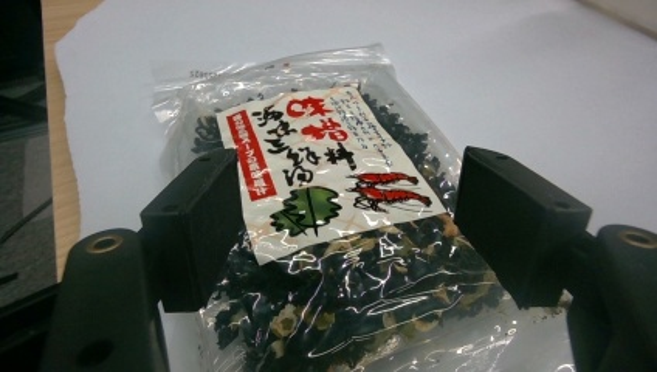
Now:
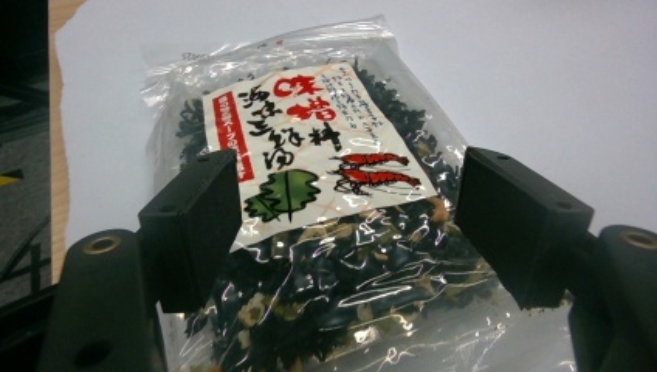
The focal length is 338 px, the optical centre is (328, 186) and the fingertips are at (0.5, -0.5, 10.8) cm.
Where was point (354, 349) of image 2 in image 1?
[380, 356]
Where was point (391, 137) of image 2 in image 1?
[400, 158]
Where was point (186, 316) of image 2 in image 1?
[216, 328]
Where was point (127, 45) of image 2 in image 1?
[133, 60]
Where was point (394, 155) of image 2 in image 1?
[404, 175]
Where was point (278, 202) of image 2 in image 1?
[302, 217]
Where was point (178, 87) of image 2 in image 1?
[191, 104]
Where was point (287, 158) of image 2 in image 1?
[307, 176]
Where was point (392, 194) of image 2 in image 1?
[407, 211]
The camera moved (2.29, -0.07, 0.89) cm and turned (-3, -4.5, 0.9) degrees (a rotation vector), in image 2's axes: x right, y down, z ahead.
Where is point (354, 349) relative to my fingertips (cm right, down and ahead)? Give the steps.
In image 1: (380, 356)
Lens distortion: small
Without the rotation = (380, 356) rotated by (3, 4.5, -0.9) degrees = (408, 336)
Parallax in x = 408 - 354 = 54 px
Pixels from centre = 408 - 328 = 80 px
Depth = (focal length * move right - pixels from centre * move ahead) / parallax = (338 * 2.29 - 80 * 0.89) / 54 = (774.02 - 71.2) / 54 = 702.82 / 54 = 13.0 cm
Right of the camera = (x - centre x) * depth / focal length = (354 - 328) * 13.0 / 338 = 1.0 cm
Down from the camera = (y - centre y) * depth / focal length = (349 - 186) * 13.0 / 338 = 6.3 cm
From the fingertips = (right, down, depth) - fingertips = (1.0, 6.3, 13.0) - (0.5, -0.5, 10.8) = (0.5, 6.8, 2.2) cm
If I closed now, would that point be between the fingertips? no
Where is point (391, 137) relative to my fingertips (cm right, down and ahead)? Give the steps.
In image 1: (400, 158)
Lens distortion: small
Without the rotation = (400, 158) rotated by (3, 4.5, -0.9) degrees = (428, 138)
Parallax in x = 428 - 391 = 37 px
Pixels from centre = 428 - 328 = 100 px
Depth = (focal length * move right - pixels from centre * move ahead) / parallax = (338 * 2.29 - 100 * 0.89) / 37 = (774.02 - 89) / 37 = 685.02 / 37 = 18.5 cm
Right of the camera = (x - centre x) * depth / focal length = (391 - 328) * 18.5 / 338 = 3.4 cm
Down from the camera = (y - centre y) * depth / focal length = (137 - 186) * 18.5 / 338 = -2.7 cm
From the fingertips = (right, down, depth) - fingertips = (3.4, -2.7, 18.5) - (0.5, -0.5, 10.8) = (2.9, -2.2, 7.7) cm
If I closed now, would that point be between the fingertips? no
